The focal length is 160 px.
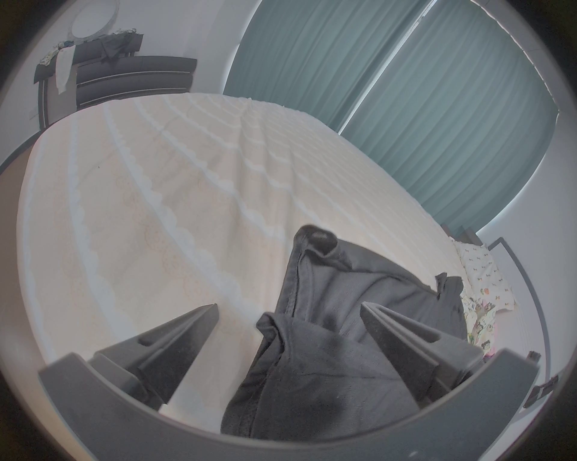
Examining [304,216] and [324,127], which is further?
[324,127]

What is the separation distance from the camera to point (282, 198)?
0.210 metres

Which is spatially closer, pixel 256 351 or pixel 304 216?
pixel 256 351

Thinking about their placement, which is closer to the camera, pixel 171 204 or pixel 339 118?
pixel 171 204

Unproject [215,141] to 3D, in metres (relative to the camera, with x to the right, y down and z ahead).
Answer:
(-0.127, -0.158, 0.236)

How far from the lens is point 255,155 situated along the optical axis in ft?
0.835

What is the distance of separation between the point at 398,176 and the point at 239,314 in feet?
5.510

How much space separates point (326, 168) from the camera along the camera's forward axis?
0.374 metres

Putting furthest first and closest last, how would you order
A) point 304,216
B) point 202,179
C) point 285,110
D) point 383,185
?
point 285,110 → point 383,185 → point 304,216 → point 202,179

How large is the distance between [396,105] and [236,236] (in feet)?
5.380

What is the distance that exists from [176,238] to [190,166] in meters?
0.111

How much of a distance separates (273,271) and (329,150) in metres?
0.532

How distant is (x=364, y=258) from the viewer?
19.4 cm

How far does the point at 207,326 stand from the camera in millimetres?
79

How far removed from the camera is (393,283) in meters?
0.208

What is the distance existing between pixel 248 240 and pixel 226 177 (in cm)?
9.6

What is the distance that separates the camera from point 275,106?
2.135 ft

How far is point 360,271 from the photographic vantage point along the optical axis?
18.5 centimetres

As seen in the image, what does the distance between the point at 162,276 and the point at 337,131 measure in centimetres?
165.3

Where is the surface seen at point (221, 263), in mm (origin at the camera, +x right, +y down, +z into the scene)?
(-56, 27, 124)

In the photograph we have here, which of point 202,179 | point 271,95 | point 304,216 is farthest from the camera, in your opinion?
point 271,95

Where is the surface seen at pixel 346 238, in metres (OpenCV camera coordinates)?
(0.088, 0.011, 0.227)

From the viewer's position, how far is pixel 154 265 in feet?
0.315
